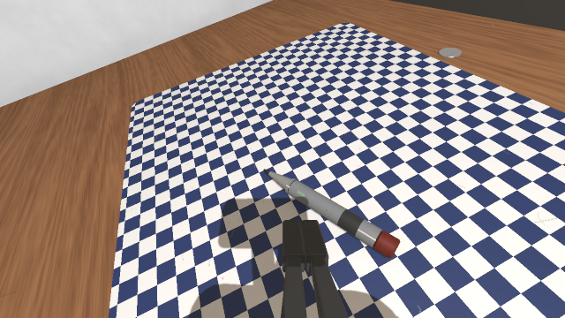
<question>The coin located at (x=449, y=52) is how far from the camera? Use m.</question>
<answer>Close to 0.266 m.</answer>
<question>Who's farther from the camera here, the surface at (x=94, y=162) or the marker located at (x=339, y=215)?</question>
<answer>That would be the surface at (x=94, y=162).</answer>
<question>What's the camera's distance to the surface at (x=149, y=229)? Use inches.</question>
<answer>Looks like 7.3 in.</answer>
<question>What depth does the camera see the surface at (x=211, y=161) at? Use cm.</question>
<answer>Looks like 22.4 cm.</answer>
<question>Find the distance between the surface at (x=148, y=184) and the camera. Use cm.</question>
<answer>22.0 cm.</answer>
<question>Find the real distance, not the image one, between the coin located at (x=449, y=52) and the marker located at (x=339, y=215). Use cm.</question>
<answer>Roughly 25.6 cm in a straight line.</answer>
